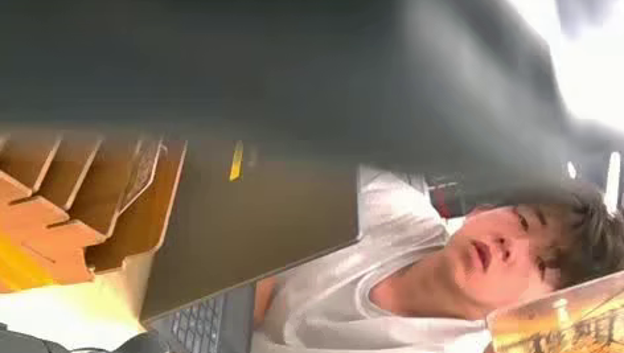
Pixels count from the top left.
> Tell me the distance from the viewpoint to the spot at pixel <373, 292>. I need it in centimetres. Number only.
80.6
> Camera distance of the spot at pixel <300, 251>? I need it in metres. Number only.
0.474
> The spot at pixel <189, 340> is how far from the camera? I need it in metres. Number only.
0.620
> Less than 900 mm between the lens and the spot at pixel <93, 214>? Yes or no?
yes
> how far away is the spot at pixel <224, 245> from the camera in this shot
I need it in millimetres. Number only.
540
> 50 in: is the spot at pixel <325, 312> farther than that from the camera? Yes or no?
no
